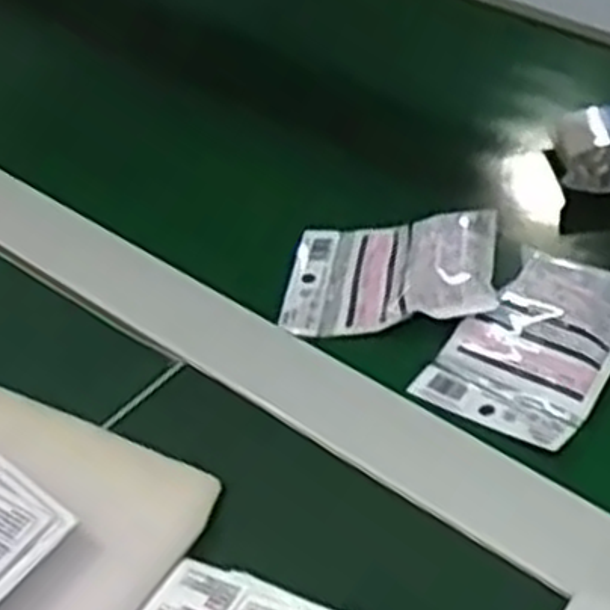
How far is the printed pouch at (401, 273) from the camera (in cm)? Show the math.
Endpoints: (286, 288), (494, 261)
Physical size: about 13.0 cm
Size in pixels = sqrt((494 - 286)^2 + (288 - 261)^2) = 210 px
Focal length: about 1100 px
Depth = focal length * physical size / size in pixels = 1100 * 13.0 / 210 = 68.1 cm
